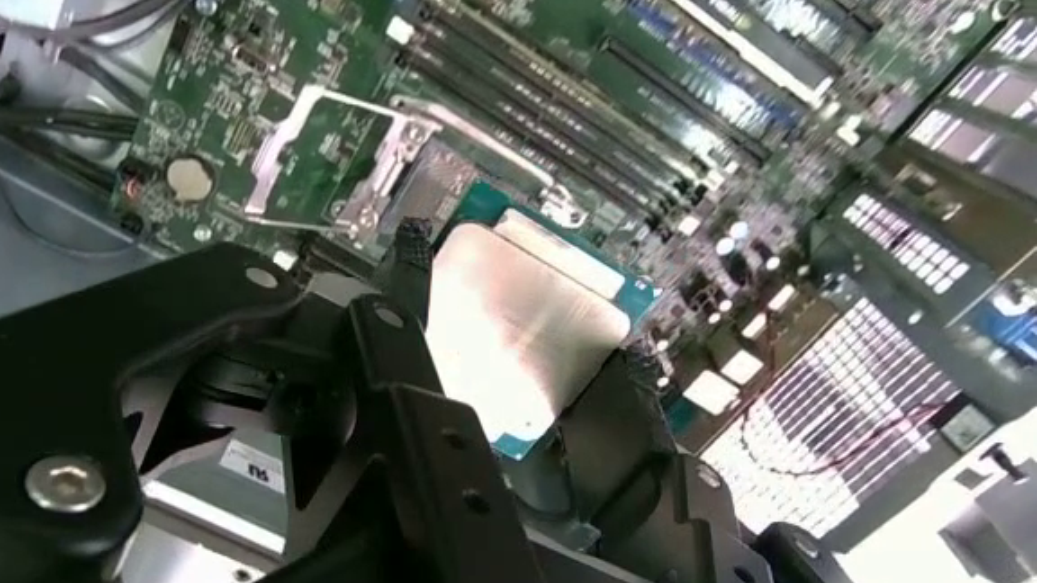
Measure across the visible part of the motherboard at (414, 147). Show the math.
True span ≈ 30.9 cm
Edges: (132, 147), (881, 147)
Span in the image = 881 - 132 = 749 px
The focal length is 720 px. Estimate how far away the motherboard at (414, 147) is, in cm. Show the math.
Distance = focal length × true span / span in the image = 720 × 30.9 / 749 = 29.7 cm
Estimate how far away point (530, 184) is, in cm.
32.6
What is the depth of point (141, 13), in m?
0.251
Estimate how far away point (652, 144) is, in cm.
31.4
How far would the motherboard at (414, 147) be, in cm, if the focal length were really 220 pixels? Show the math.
Distance = focal length × true span / span in the image = 220 × 30.9 / 749 = 9.1 cm
